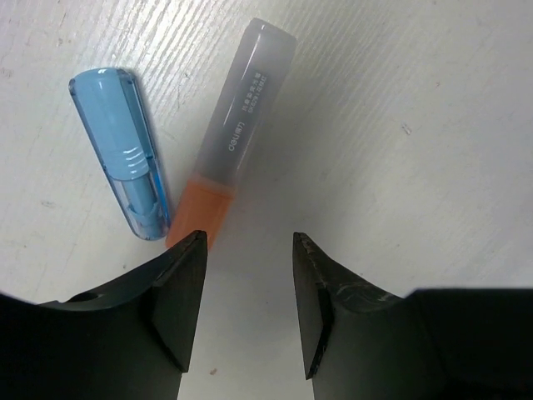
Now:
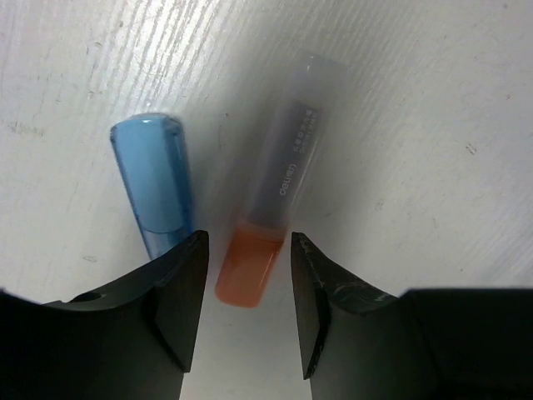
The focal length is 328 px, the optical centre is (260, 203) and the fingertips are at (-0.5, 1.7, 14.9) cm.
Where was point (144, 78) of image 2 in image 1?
[111, 32]
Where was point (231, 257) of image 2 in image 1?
[182, 207]
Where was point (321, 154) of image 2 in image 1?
[272, 118]
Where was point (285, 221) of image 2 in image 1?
[234, 177]
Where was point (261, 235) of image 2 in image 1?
[211, 188]
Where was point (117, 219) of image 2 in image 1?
[78, 166]
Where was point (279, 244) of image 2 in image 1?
[229, 200]
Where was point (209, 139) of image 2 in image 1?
[169, 97]
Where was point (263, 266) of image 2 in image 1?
[211, 217]
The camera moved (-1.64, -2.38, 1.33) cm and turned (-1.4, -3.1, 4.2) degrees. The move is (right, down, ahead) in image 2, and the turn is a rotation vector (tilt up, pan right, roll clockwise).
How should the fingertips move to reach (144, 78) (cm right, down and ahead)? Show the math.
Same point in image 1: (111, 32)
Lens distortion: small
Corrected for the turn = (111, 32) rotated by (1.4, 3.1, -4.2) degrees = (118, 37)
Shift in y = 37 - 78 = -41 px
Pixels from centre = 37 - 203 = -166 px
Depth = (focal length × move down - pixels from centre × move ahead) / shift = (328 × (-2.38) - (-166) × 1.33) / (-41) = (-780.64 - (-220.78)) / (-41) = -559.86 / (-41) = 13.7 cm
Right of the camera = (x - centre x) × depth / focal length = (144 - 260) × 13.7 / 328 = -4.8 cm
Down from the camera = (y - centre y) × depth / focal length = (78 - 203) × 13.7 / 328 = -5.2 cm
From the fingertips = (right, down, depth) - fingertips = (-4.8, -5.2, 13.7) - (-0.5, 1.7, 14.9) = (-4.3, -6.9, -1.2) cm
Between the fingers? no
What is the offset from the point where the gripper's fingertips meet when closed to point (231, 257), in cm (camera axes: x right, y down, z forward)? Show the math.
Same point in image 1: (182, 207)
Lens distortion: small
Corrected for the turn = (182, 207) rotated by (1.4, 3.1, -4.2) degrees = (201, 204)
Shift in y = 204 - 257 = -53 px
Pixels from centre = 204 - 203 = 1 px
Depth = (focal length × move down - pixels from centre × move ahead) / shift = (328 × (-2.38) - 1 × 1.33) / (-53) = (-780.64 - 1.33) / (-53) = -781.97 / (-53) = 14.8 cm
Right of the camera = (x - centre x) × depth / focal length = (231 - 260) × 14.8 / 328 = -1.3 cm
Down from the camera = (y - centre y) × depth / focal length = (257 - 203) × 14.8 / 328 = 2.4 cm
From the fingertips = (right, down, depth) - fingertips = (-1.3, 2.4, 14.8) - (-0.5, 1.7, 14.9) = (-0.8, 0.7, -0.1) cm
Between the fingers? yes
